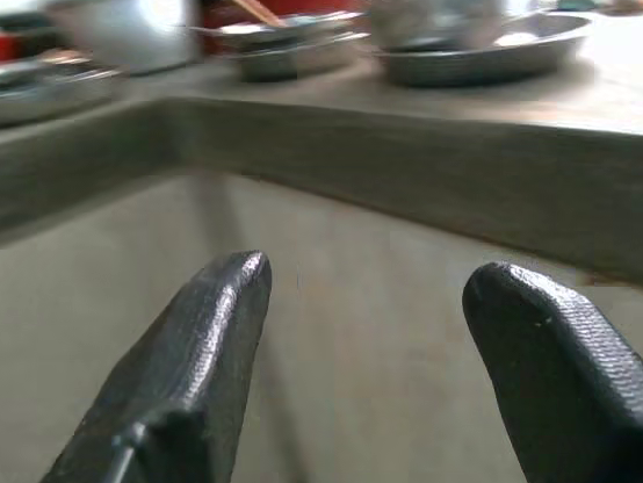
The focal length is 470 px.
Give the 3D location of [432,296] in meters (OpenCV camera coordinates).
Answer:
(0.094, 0.047, 0.401)

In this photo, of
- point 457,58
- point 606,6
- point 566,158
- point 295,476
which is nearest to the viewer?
point 566,158

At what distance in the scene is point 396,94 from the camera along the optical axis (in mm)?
350

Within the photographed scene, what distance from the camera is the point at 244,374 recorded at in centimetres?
8.1

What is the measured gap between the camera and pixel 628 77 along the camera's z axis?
306 millimetres

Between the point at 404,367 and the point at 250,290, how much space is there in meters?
0.426

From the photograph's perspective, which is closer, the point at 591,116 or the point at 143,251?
the point at 591,116

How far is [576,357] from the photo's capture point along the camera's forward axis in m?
0.064

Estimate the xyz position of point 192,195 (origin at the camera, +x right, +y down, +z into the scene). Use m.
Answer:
(-0.145, -0.052, 0.537)

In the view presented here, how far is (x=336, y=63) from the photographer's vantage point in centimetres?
46.2

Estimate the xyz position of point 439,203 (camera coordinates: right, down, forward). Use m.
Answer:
(0.081, -0.026, 0.324)

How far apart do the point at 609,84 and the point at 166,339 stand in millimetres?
333

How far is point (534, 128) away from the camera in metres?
0.251

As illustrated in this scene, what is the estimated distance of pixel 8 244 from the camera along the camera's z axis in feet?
1.410

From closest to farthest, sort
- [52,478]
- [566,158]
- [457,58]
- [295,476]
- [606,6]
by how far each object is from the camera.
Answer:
[52,478]
[566,158]
[457,58]
[606,6]
[295,476]

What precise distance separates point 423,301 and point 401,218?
0.271ft

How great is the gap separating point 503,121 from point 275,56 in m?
0.269

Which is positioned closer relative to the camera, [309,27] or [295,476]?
[309,27]

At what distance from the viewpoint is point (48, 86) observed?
44.5 centimetres

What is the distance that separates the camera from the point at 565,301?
0.243ft

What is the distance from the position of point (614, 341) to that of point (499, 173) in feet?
0.747

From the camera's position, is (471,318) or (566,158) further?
(566,158)

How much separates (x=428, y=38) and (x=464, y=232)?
0.143 metres
